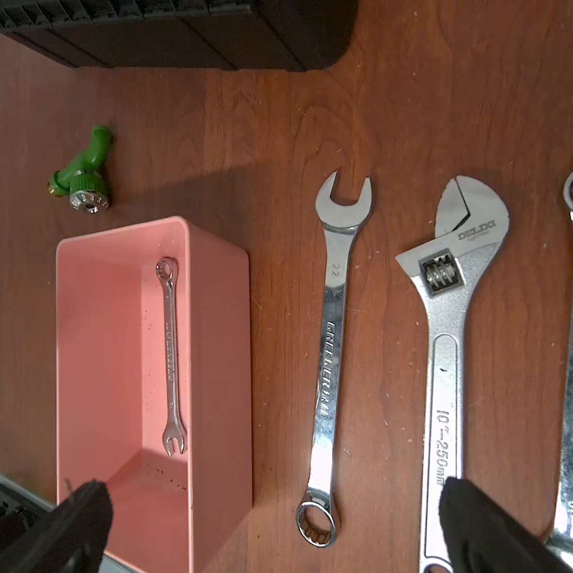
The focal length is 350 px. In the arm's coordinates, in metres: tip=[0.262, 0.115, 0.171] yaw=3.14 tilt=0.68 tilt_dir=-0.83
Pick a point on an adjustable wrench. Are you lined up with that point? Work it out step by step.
Adjustable wrench: at (446, 333)
Where the gripper would land if lowered vertically: (399, 390)
Error right in the picture ≈ 0.030 m
Error up in the picture ≈ 0.038 m
Picture right, in the arm's axes = (cos(yaw), sin(yaw)) = (cos(3.14), sin(3.14)) = (-1.000, 0.002)
Picture up, in the arm's axes = (-sin(yaw), cos(yaw)) = (-0.002, -1.000)
Move = error right × picture right + error up × picture up = 0.030 × (-1.000, 0.002) + 0.038 × (-0.002, -1.000) = (-0.030, -0.038) m
Target = tip + move = (0.262, 0.115) + (-0.030, -0.038) = (0.232, 0.077) m
Length of the move = √((-0.030)² + (-0.038)²) = 0.048 m
Lined up (within 0.02 m)? 0.048 ≥ 0.02, so no
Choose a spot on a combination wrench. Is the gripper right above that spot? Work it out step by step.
Combination wrench: at (331, 349)
Where the gripper would land if lowered vertically: (399, 390)
Error right in the picture ≈ -0.046 m
Error up in the picture ≈ 0.025 m
Picture right, in the arm's axes = (cos(yaw), sin(yaw)) = (cos(3.14), sin(3.14)) = (-1.000, 0.002)
Picture up, in the arm's axes = (-sin(yaw), cos(yaw)) = (-0.002, -1.000)
Move = error right × picture right + error up × picture up = -0.046 × (-1.000, 0.002) + 0.025 × (-0.002, -1.000) = (0.046, -0.025) m
Target = tip + move = (0.262, 0.115) + (0.046, -0.025) = (0.308, 0.090) m
Length of the move = √(0.046² + (-0.025)²) = 0.052 m
Lined up (within 0.02 m)? 0.052 ≥ 0.02, so no
